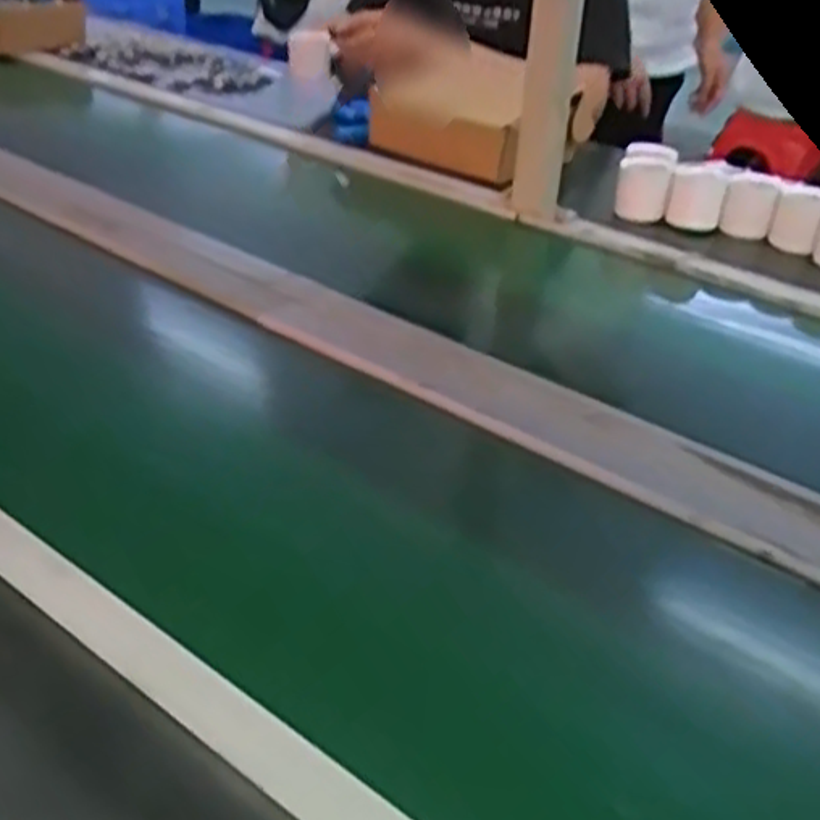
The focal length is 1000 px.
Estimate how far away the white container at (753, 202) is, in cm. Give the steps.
Edge pixels: (756, 173), (740, 240)
Physical span ~ 7.6 cm
Apparent span = sqrt((756 - 740)**2 + (240 - 173)**2) = 69 px
Distance = focal length * physical span / apparent span = 1000 * 7.6 / 69 = 110.1 cm
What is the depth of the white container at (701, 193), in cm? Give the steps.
Edge pixels: (706, 162), (689, 233)
Physical span ~ 8.1 cm
Apparent span = sqrt((706 - 689)**2 + (233 - 162)**2) = 73 px
Distance = focal length * physical span / apparent span = 1000 * 8.1 / 73 = 111.0 cm
